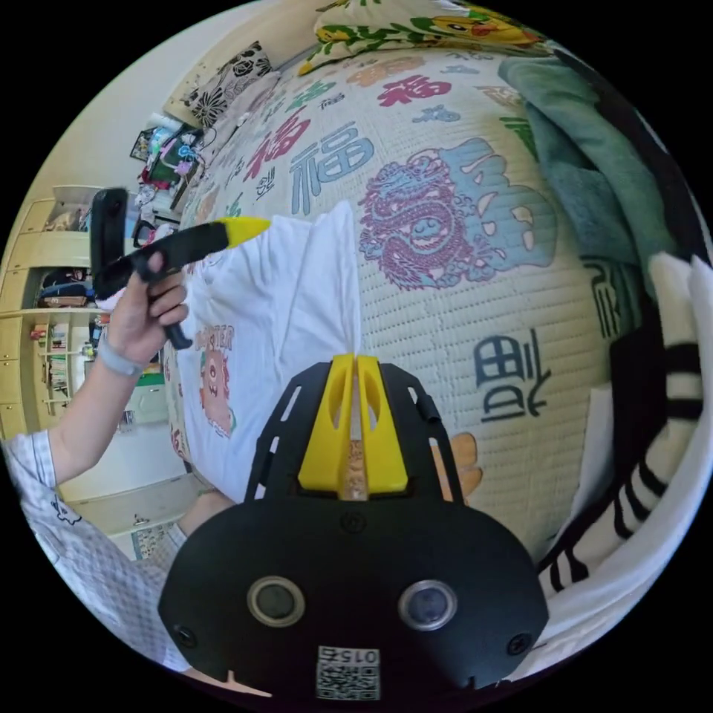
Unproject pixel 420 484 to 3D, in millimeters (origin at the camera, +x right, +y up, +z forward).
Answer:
(19, -38, 57)

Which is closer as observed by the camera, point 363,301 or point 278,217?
point 363,301

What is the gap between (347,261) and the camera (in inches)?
7.94

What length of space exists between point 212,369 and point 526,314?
1.663 feet

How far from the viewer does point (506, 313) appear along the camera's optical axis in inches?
5.31

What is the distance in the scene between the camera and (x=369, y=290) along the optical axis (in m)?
0.19

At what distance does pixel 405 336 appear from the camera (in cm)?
17.6

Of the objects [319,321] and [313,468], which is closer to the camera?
[313,468]

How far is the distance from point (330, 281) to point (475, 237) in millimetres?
149

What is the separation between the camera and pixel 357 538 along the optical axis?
0.133ft

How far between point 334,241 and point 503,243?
16.9cm

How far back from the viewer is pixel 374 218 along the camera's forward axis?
0.18 meters

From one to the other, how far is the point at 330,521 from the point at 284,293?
26.1 cm

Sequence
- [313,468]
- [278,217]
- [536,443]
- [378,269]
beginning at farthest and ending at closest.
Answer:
[278,217], [378,269], [536,443], [313,468]

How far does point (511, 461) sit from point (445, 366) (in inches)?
3.93

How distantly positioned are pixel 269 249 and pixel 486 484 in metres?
0.39

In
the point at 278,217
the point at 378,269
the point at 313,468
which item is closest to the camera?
the point at 313,468

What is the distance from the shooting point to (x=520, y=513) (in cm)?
12.5

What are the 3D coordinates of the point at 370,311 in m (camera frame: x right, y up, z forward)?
(0.012, 0.048, 0.192)

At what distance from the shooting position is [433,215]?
0.16 m

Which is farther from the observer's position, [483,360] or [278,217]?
[278,217]

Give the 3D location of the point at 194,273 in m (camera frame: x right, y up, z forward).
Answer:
(-0.480, 0.262, 0.471)

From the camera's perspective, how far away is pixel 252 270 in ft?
0.95
